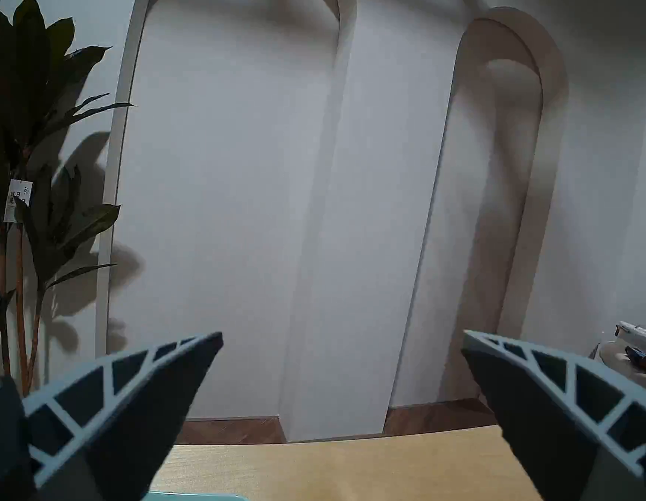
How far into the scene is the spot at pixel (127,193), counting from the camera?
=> ~140.2 cm
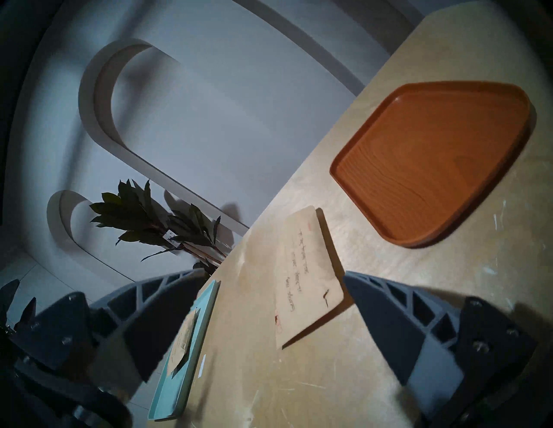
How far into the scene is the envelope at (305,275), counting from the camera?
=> ~21.4 cm
